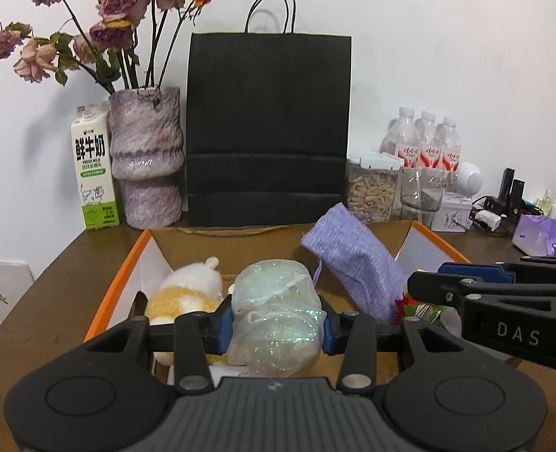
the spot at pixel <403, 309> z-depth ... 225 millimetres
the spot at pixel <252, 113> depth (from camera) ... 400 millimetres
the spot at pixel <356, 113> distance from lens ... 516 millimetres
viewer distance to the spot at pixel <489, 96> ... 505 millimetres
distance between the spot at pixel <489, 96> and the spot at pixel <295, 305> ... 758 millimetres
